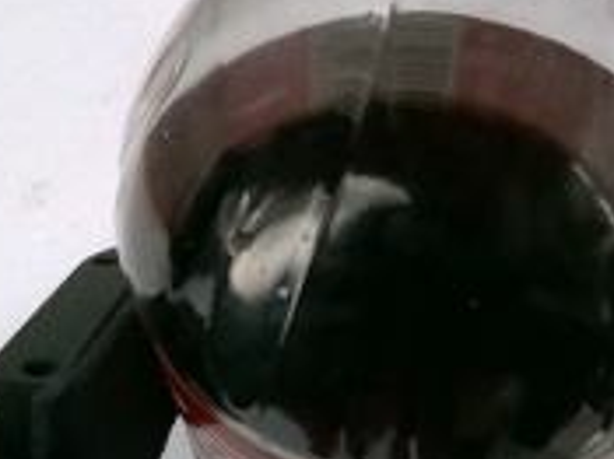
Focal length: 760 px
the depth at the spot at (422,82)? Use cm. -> 6.7 cm.
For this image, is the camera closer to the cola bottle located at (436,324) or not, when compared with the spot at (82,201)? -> Yes
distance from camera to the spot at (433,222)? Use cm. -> 6.7 cm, roughly.
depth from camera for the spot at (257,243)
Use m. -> 0.071 m, roughly.
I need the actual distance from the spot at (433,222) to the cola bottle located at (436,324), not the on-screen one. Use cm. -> Roughly 0.9 cm.
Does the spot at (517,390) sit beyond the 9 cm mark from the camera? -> No
